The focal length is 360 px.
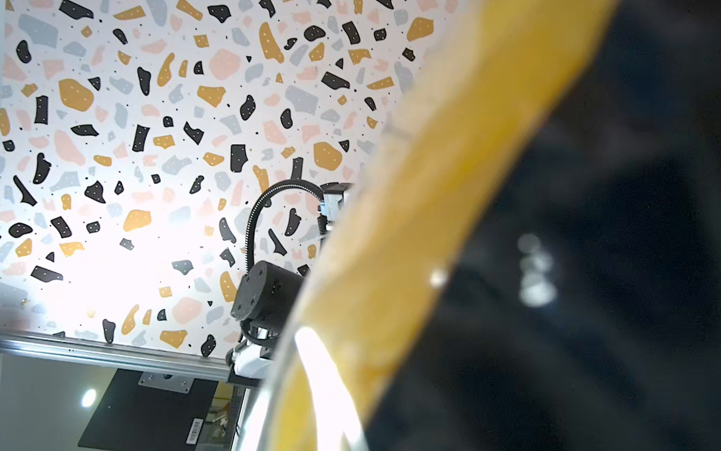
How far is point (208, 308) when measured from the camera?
2.811 feet

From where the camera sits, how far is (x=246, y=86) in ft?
2.55

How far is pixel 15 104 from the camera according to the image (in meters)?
0.79

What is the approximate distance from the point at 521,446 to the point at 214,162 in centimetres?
82.5

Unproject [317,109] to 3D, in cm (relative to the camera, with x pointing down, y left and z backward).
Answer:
(-23.2, 8.6, -78.4)

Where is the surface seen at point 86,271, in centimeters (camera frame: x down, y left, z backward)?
(8.7, 56.4, -84.1)

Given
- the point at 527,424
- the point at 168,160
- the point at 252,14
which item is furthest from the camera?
the point at 168,160

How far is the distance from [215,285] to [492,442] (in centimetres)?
85.4

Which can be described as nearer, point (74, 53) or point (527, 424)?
point (527, 424)

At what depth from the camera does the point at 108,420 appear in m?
0.90

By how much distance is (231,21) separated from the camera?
29.66 inches

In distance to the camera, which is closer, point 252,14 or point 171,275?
point 252,14

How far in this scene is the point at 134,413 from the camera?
3.031 feet

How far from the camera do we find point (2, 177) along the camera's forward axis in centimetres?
81.6

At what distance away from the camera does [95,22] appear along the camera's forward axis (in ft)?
2.49

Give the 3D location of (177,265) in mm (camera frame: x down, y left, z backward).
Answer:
(78, 388, -842)

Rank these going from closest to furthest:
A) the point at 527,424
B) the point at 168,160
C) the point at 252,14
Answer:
the point at 527,424
the point at 252,14
the point at 168,160

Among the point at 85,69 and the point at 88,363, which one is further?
the point at 88,363

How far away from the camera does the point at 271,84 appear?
2.546 ft

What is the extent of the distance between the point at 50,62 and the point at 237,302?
72.5cm

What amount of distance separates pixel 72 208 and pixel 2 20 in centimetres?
34.5

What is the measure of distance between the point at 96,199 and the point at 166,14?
381 mm

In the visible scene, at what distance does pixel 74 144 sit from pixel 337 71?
547 mm
